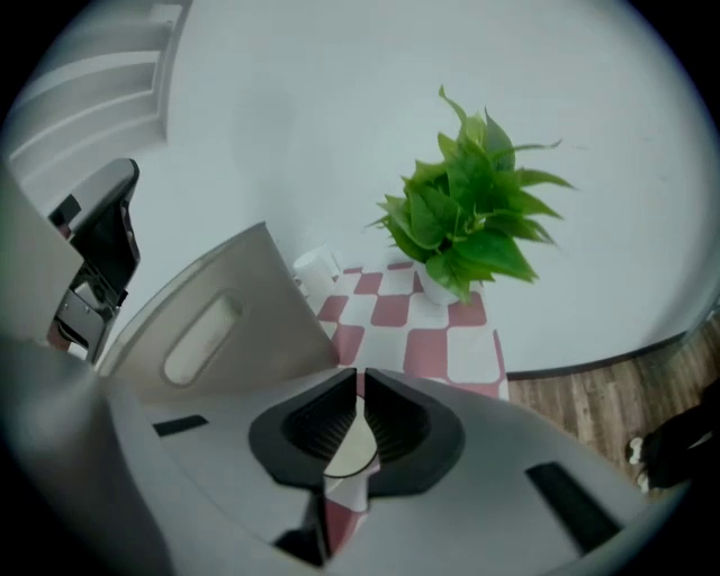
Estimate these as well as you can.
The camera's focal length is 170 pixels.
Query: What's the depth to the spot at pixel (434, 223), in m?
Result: Approximately 0.157 metres.
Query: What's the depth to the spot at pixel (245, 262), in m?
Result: Approximately 0.131 metres.
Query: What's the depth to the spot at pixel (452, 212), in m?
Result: Approximately 0.142 metres.
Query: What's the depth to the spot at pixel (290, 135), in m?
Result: Approximately 0.315 metres.
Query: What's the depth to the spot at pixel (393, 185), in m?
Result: Approximately 0.338 metres.
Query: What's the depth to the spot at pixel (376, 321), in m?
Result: Approximately 0.322 metres.
